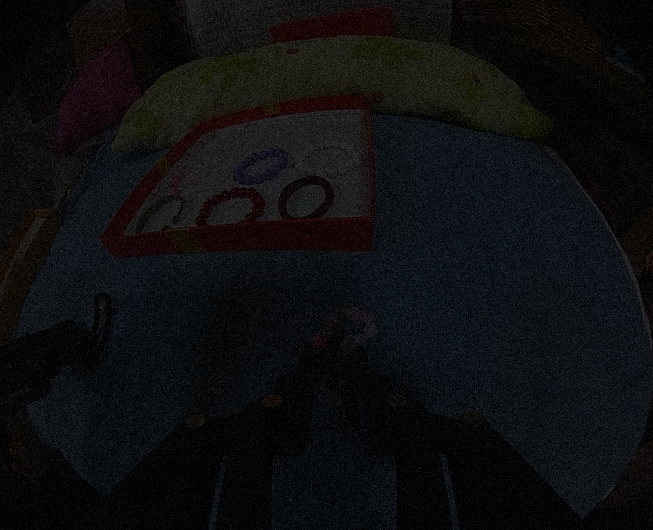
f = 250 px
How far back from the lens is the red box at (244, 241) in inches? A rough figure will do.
Around 6 in

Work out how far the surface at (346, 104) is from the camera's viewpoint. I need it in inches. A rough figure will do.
Around 11 in

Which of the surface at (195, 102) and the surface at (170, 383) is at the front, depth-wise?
The surface at (170, 383)

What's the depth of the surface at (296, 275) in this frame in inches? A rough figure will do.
Around 6 in

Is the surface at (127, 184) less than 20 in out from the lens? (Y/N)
Y

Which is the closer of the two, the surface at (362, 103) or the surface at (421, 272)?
The surface at (421, 272)

